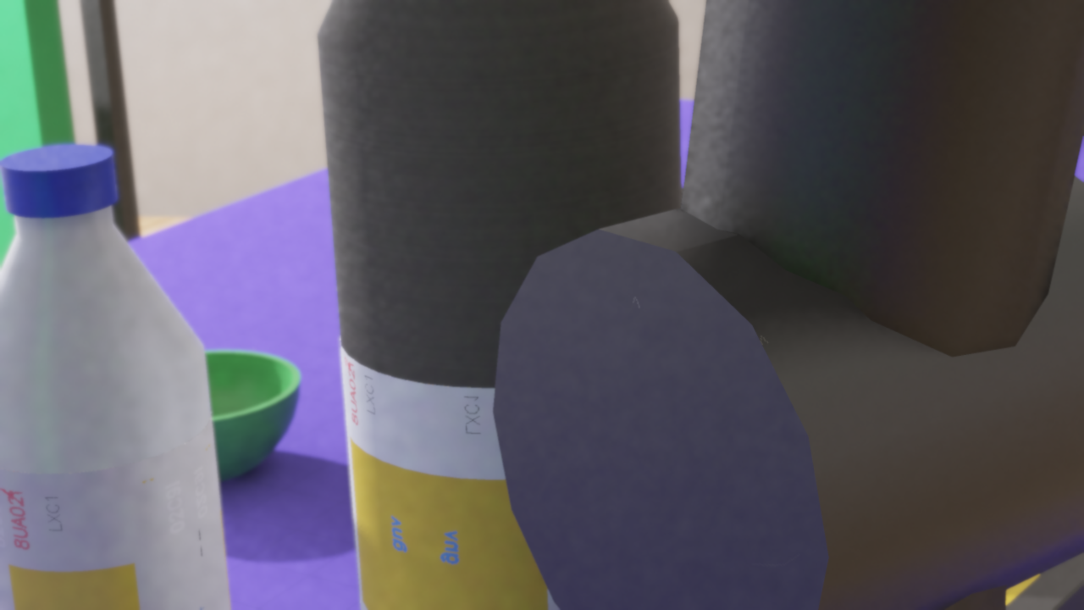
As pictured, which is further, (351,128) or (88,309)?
(88,309)

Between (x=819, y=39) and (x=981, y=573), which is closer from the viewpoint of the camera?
(x=819, y=39)

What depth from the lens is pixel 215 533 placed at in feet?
1.749

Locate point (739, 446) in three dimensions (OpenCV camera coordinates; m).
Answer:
(0.035, 0.025, 0.333)

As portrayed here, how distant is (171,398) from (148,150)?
3.252m

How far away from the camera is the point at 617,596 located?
373 mm

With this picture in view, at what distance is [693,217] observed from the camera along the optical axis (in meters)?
0.356

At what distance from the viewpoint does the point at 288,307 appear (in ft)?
3.275

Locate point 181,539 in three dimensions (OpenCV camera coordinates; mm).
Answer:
(-100, 65, 517)

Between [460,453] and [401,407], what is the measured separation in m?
0.018

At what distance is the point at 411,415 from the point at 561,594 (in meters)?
0.074

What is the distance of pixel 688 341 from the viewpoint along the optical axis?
13.29 inches

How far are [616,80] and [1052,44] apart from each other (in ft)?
0.405

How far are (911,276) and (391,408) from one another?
15.6 centimetres

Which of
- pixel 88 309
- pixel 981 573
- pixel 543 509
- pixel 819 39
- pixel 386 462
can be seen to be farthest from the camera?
pixel 88 309

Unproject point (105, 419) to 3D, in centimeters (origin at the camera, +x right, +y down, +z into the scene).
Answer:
(-11.6, 3.1, 49.4)

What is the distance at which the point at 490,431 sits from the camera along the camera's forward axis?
0.438 m

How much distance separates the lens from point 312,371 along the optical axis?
0.901 meters

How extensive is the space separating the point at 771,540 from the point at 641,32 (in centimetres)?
14.1

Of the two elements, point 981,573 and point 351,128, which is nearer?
point 981,573

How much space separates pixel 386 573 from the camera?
0.466 meters

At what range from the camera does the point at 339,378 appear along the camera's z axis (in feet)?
2.923

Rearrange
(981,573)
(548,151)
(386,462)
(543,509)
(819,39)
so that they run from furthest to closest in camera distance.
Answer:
1. (386,462)
2. (548,151)
3. (543,509)
4. (981,573)
5. (819,39)
